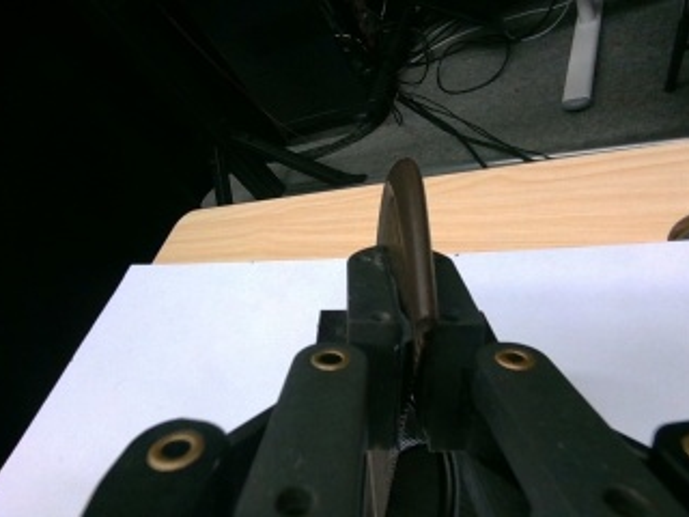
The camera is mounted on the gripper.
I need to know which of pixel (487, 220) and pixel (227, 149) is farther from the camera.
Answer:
pixel (227, 149)
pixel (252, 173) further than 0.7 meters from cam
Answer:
yes
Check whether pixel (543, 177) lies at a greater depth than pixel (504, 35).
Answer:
no
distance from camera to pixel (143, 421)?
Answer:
0.38 meters
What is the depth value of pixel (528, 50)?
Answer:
1.46 meters
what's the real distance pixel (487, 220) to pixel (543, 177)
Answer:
0.05 meters
